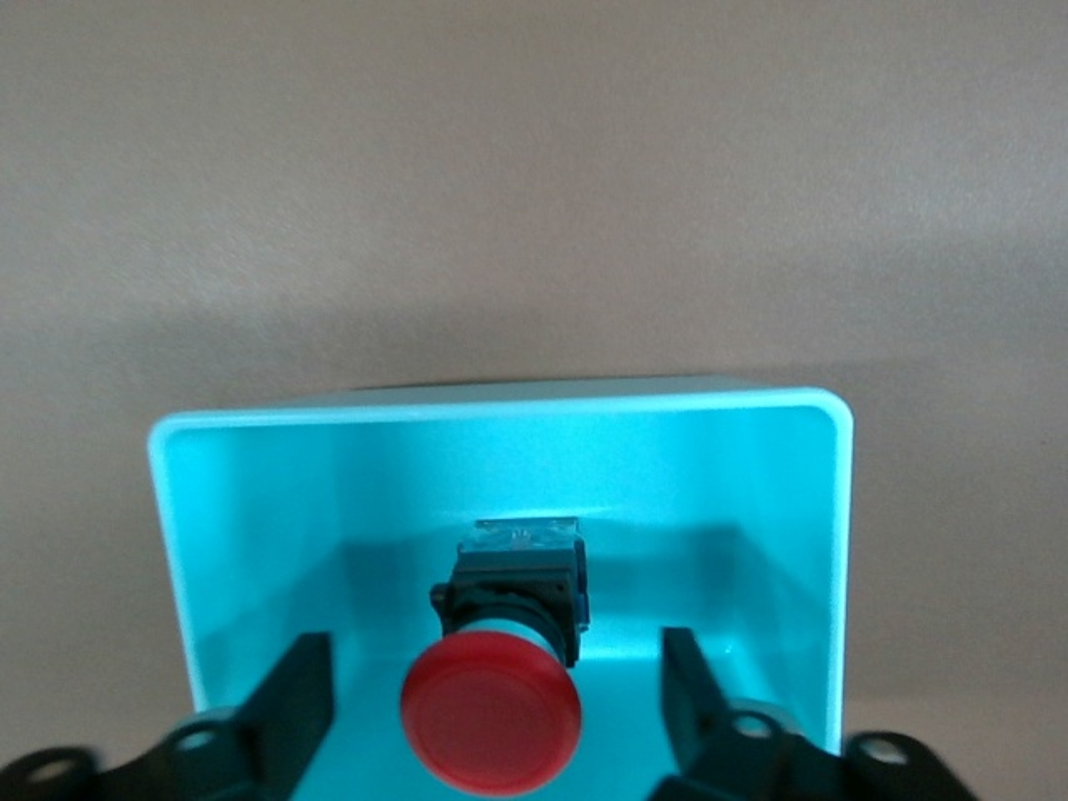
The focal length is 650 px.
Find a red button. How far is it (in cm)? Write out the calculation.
Position in the image: (491, 713)
Edge pixels: (403, 713), (579, 713)
Span in the image = 579 − 403 = 176 px
True span ≈ 3.7 cm
Depth = focal length × true span ÷ span in the image = 650 × 3.7 ÷ 176 = 13.7 cm
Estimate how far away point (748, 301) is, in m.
0.191
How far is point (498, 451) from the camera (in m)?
0.205
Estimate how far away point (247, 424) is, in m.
0.139
